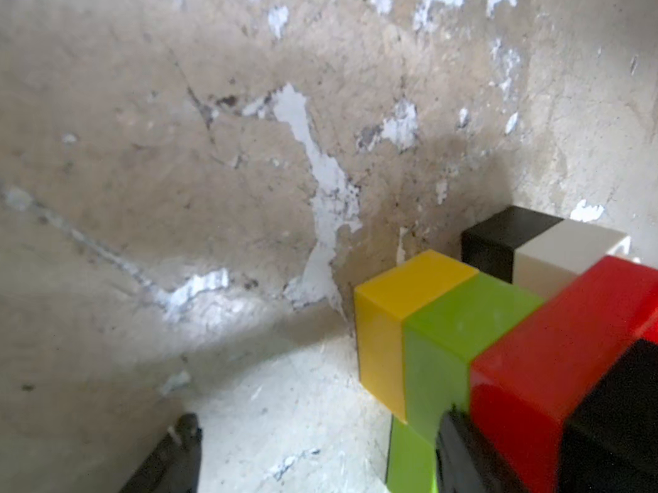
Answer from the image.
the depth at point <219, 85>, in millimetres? 82 millimetres
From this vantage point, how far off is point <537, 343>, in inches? 3.7 inches
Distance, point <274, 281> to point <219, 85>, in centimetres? 4.5 centimetres
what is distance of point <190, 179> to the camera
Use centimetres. 8.4 centimetres
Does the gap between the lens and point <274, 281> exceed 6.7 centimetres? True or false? true
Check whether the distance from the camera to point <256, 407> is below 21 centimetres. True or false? true
